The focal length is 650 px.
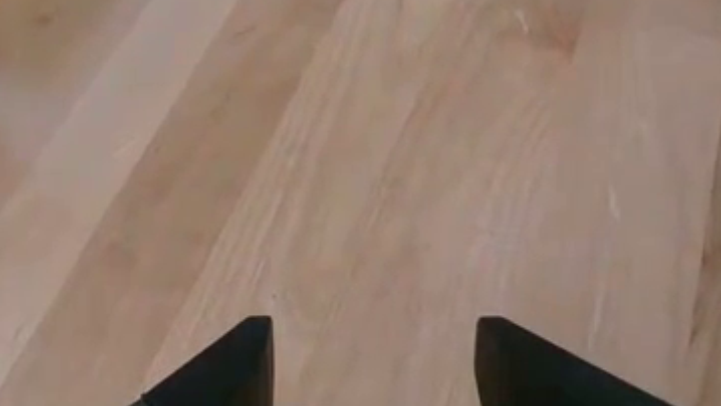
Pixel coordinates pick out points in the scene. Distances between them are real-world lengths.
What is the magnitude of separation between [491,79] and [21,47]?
21.7 centimetres

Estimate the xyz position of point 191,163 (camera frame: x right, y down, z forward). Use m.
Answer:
(-0.062, -0.014, 0.235)

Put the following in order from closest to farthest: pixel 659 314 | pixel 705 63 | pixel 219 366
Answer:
pixel 219 366 → pixel 659 314 → pixel 705 63

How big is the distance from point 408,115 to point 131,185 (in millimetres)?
103

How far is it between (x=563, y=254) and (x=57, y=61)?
0.230 m

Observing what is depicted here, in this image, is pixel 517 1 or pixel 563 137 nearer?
pixel 563 137

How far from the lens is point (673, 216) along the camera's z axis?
0.626 feet

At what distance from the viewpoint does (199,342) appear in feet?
0.629

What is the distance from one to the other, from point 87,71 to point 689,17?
235 millimetres

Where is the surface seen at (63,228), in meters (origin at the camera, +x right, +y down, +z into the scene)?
(-0.108, 0.009, 0.228)

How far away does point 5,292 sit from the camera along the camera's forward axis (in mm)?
215

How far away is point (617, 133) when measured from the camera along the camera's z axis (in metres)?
0.211

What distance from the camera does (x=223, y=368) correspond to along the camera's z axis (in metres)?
0.082

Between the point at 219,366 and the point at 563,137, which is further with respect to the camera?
the point at 563,137

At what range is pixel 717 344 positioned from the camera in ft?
0.551

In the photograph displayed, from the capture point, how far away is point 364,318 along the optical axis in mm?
188

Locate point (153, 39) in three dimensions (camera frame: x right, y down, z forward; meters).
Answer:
(-0.091, -0.071, 0.282)

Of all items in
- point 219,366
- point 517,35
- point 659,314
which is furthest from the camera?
point 517,35

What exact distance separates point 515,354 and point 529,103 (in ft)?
0.493

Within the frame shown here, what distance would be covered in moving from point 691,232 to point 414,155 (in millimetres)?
84

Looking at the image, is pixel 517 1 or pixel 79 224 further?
pixel 517 1

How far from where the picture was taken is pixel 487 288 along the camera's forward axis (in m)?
0.187

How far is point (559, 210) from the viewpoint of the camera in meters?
0.198
